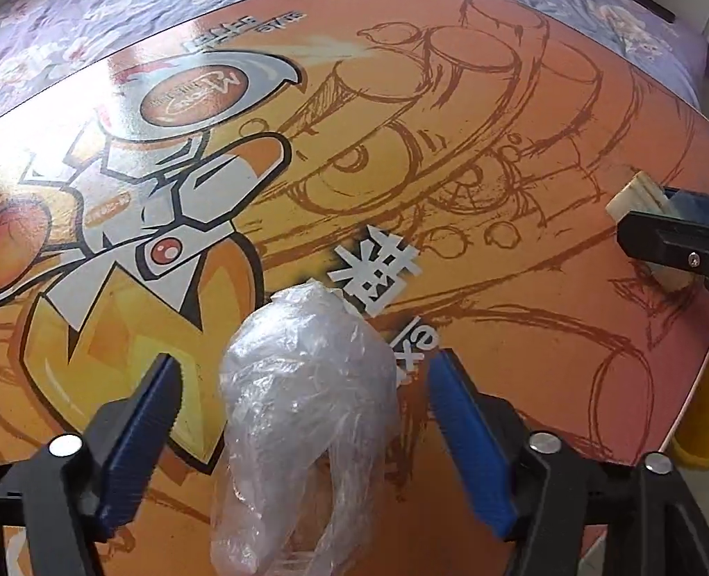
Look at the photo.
How much distance separates the camera from point 593,528?
=> I'd say 11 cm.
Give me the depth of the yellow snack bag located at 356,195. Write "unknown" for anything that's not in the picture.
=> unknown
What's the distance from my viewpoint to point 150,146?
=> I'd say 19 cm.
At which pixel can you see an orange printed tabletop, and how far away, in centimeters? Write "unknown" for anything that's not in the picture.
=> 447,126, 19 cm
